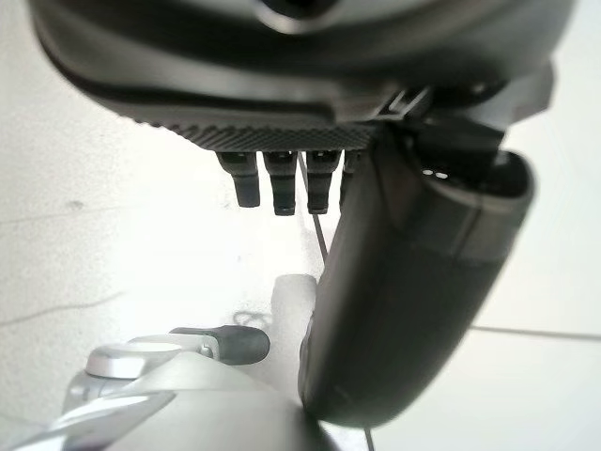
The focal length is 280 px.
Let me check the distance from point (56,271) to point (362,349).
[A] 686 mm
[B] 406 mm
Answer:
[A]
Let me check the distance from point (440,162) to point (251,272).
[A] 1649 mm
[B] 561 mm
[C] 2827 mm
[D] 961 mm
Answer:
[B]
Let me check the distance from point (487,132) to point (340,415).
[A] 509 mm
[B] 145 mm
[C] 77 mm
[D] 271 mm
Answer:
[C]
Check whether the distance from the camera to point (251,272) is below 300 mm.
[A] Yes
[B] No
Answer:
[B]
What's the depth to point (487,132)?
[A] 27 mm
[B] 54 mm
[C] 13 mm
[D] 107 mm
Answer:
[B]
i need the depth for point (440,162)
[A] 27 mm
[B] 53 mm
[C] 14 mm
Answer:
[B]
distance from camera to point (340,415)?
[A] 42 mm
[B] 79 mm
Answer:
[B]
